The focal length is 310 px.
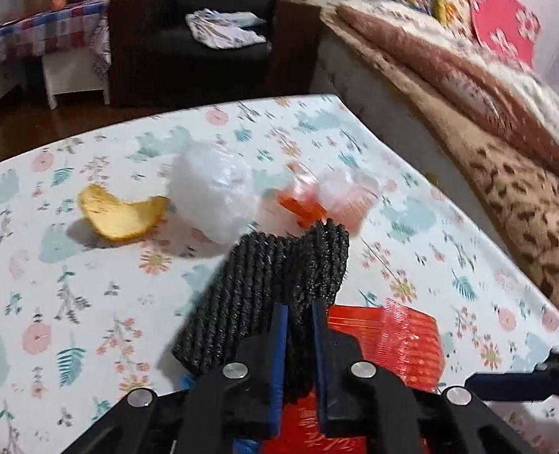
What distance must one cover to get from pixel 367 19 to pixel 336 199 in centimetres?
98.7

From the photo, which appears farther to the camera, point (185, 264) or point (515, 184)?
point (515, 184)

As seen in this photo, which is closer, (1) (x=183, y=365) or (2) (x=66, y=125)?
(1) (x=183, y=365)

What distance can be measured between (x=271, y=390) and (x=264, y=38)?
1.341 metres

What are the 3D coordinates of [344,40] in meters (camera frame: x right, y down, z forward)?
(0.205, -0.618, 0.875)

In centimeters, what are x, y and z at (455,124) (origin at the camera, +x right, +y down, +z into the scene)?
(29.3, -17.5, 44.0)

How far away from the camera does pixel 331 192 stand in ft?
0.658

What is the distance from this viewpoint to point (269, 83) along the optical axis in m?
1.243

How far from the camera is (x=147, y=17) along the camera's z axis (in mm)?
989

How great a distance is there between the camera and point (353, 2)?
1.125 m

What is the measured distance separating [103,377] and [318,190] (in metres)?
0.174

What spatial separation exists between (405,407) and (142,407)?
0.064m

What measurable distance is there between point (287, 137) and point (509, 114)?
1.311 ft

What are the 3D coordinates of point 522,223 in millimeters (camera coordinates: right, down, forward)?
(299, -5, 297)

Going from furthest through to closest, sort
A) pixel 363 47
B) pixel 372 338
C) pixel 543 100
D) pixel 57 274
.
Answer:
pixel 363 47 > pixel 543 100 > pixel 57 274 > pixel 372 338

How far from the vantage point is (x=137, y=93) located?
4.014 ft

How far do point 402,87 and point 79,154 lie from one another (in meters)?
0.594

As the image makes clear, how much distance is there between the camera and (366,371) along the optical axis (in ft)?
0.244

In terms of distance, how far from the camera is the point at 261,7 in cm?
132.5

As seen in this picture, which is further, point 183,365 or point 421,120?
point 421,120

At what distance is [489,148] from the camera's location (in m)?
0.388

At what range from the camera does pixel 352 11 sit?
99.1cm

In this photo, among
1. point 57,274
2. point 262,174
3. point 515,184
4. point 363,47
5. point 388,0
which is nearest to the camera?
point 57,274
